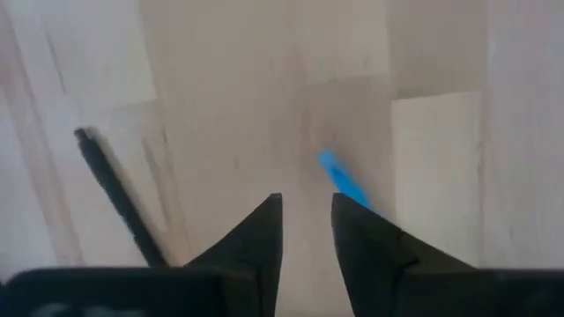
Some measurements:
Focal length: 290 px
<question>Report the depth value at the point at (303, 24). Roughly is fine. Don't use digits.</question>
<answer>one hundred fifty-seven millimetres</answer>
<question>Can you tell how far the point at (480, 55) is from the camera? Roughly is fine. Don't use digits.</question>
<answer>one hundred forty-six millimetres</answer>
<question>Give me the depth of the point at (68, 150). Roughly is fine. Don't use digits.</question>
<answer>two hundred four millimetres</answer>
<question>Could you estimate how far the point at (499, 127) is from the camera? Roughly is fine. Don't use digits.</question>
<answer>one hundred fifty-two millimetres</answer>
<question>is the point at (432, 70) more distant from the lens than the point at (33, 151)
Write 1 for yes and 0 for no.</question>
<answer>0</answer>
